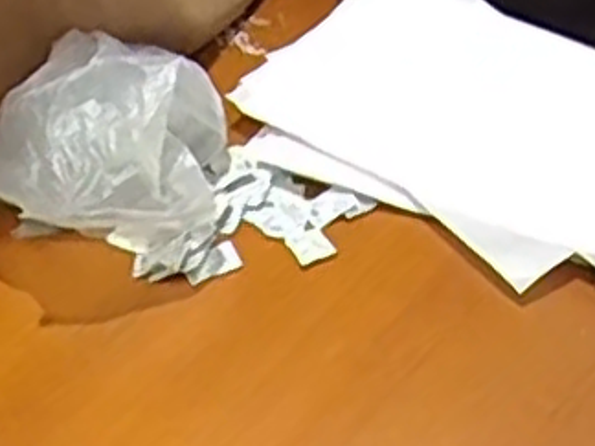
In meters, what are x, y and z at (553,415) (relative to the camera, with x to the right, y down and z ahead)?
(0.165, 0.124, 0.679)

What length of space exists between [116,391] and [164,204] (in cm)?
13.6

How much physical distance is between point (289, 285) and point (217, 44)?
0.310m

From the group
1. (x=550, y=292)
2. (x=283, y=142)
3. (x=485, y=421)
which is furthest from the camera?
(x=283, y=142)

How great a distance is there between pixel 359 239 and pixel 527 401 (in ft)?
0.609

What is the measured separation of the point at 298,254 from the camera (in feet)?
2.640

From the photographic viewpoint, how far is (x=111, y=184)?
0.726 meters

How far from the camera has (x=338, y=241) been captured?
0.805 m

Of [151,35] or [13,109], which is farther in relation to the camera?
[151,35]

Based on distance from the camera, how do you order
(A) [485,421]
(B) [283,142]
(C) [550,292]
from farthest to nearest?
(B) [283,142] > (C) [550,292] > (A) [485,421]

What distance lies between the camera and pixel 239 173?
0.856 metres

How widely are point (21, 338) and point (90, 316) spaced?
0.166ft

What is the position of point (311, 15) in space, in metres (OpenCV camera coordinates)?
(0.013, -0.199, 1.028)

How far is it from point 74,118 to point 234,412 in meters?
0.235

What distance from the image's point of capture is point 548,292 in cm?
74.5

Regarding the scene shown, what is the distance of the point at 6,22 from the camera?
2.629 ft

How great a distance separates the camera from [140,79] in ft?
2.487

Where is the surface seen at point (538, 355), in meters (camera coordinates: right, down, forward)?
(0.161, 0.088, 0.704)

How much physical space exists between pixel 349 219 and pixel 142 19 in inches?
9.19

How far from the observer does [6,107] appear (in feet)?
2.576

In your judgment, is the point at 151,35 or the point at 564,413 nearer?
the point at 564,413

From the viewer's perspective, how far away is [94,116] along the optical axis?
75.9 cm

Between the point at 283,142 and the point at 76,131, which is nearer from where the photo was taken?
the point at 76,131
